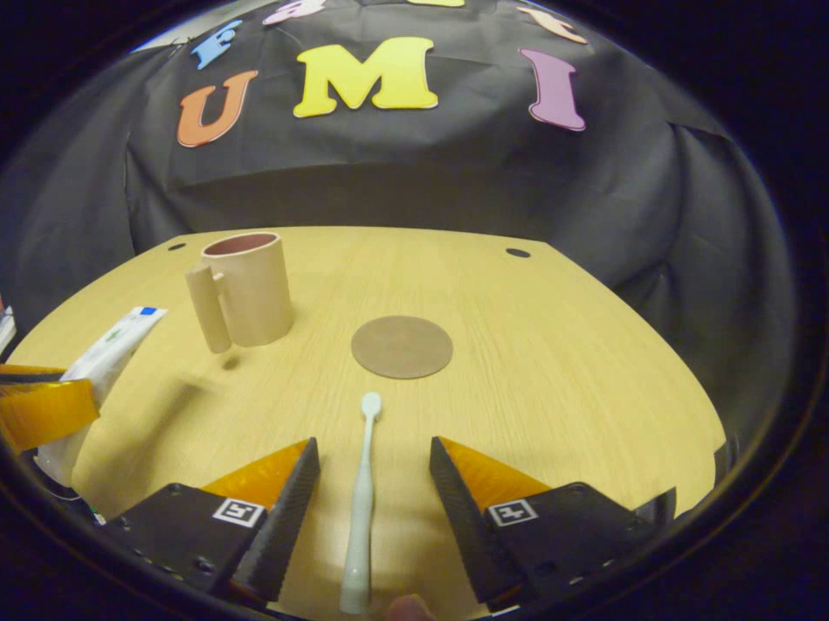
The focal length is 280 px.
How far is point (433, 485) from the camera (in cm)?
12.9
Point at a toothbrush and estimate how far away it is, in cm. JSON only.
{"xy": [360, 504], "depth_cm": 11.1}
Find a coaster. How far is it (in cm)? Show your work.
Position in the image: (401, 346)
Edges: (352, 342), (452, 353)
Span in the image = √((452 − 352)² + (353 − 342)²) = 101 px
Real span ≈ 9.0 cm
Distance = focal length × real span / span in the image = 280 × 9.0 / 101 = 25.0 cm
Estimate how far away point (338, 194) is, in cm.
62.6
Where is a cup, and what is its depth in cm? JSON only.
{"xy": [246, 289], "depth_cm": 20.3}
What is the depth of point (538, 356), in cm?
22.8
